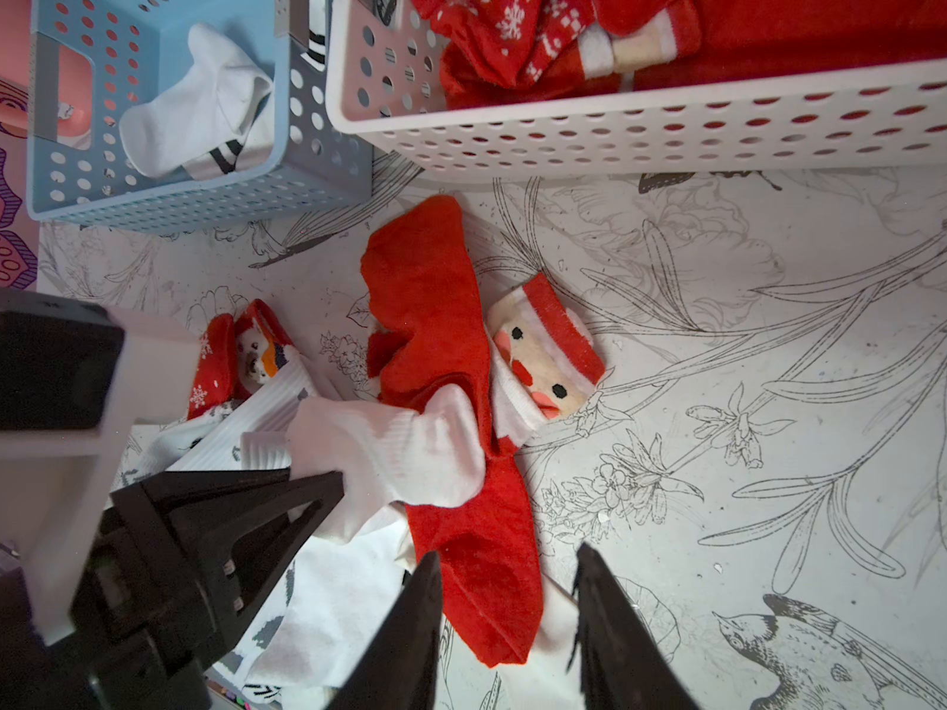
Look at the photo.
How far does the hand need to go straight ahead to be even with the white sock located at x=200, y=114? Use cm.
roughly 33.3 cm
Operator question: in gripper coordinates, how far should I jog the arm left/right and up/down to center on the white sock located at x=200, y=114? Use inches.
left: 10.7 in; up: 4.0 in
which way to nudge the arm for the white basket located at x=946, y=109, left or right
right
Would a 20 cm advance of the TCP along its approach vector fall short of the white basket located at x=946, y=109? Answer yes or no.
no
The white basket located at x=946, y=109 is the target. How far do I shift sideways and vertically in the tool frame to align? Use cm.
right: 14.1 cm; up: 9.4 cm
